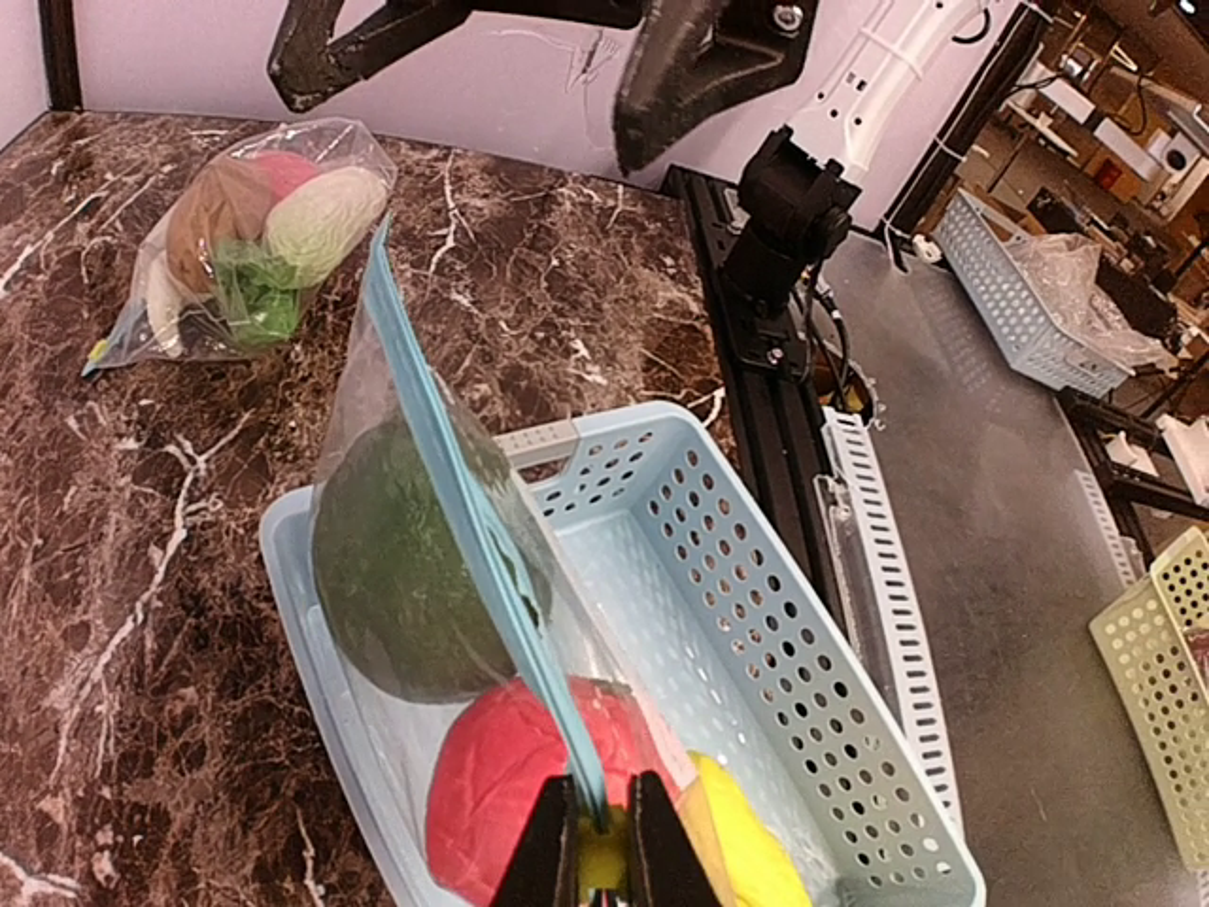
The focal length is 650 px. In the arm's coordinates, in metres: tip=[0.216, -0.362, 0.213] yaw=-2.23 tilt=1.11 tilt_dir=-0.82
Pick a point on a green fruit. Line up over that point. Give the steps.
Green fruit: at (407, 558)
Spot straight below the gripper: (604, 799)
Error right in the picture: about -0.035 m
Error up in the picture: about 0.054 m
Picture right, in the arm's axes = (cos(yaw), sin(yaw)) = (cos(-2.23), sin(-2.23)) = (-0.612, -0.790)
Picture up, in the arm's axes = (-sin(yaw), cos(yaw)) = (0.790, -0.612)
Move = error right * picture right + error up * picture up = -0.035 * (-0.612, -0.790) + 0.054 * (0.790, -0.612) = (0.064, -0.005) m
New position = tip + move = (0.216, -0.362) + (0.064, -0.005) = (0.280, -0.367) m
Distance to move = sqrt(0.064^2 + (-0.005)^2) = 0.064 m
Lined up before moving (within 0.02 m)? 0.064 >= 0.02, so no
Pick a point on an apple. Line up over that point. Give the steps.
Apple: at (501, 794)
Spot straight below the gripper: (604, 799)
Error right in the picture: about -0.011 m
Error up in the picture: about 0.006 m
Picture right, in the arm's axes = (cos(yaw), sin(yaw)) = (cos(-2.23), sin(-2.23)) = (-0.612, -0.790)
Picture up, in the arm's axes = (-sin(yaw), cos(yaw)) = (0.790, -0.612)
Move = error right * picture right + error up * picture up = -0.011 * (-0.612, -0.790) + 0.006 * (0.790, -0.612) = (0.011, 0.005) m
New position = tip + move = (0.216, -0.362) + (0.011, 0.005) = (0.227, -0.357) m
Distance to move = sqrt(0.011^2 + 0.005^2) = 0.012 m
Lined up before moving (within 0.02 m)? 0.012 < 0.02, so yes
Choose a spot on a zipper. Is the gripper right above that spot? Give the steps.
Zipper: at (463, 530)
Spot straight below the gripper: (604, 799)
Error right in the picture: about -0.026 m
Error up in the picture: about 0.040 m
Picture right, in the arm's axes = (cos(yaw), sin(yaw)) = (cos(-2.23), sin(-2.23)) = (-0.612, -0.790)
Picture up, in the arm's axes = (-sin(yaw), cos(yaw)) = (0.790, -0.612)
Move = error right * picture right + error up * picture up = -0.026 * (-0.612, -0.790) + 0.040 * (0.790, -0.612) = (0.048, -0.004) m
New position = tip + move = (0.216, -0.362) + (0.048, -0.004) = (0.264, -0.366) m
Distance to move = sqrt(0.048^2 + (-0.004)^2) = 0.048 m
Lined up (within 0.02 m)? 0.048 >= 0.02, so no
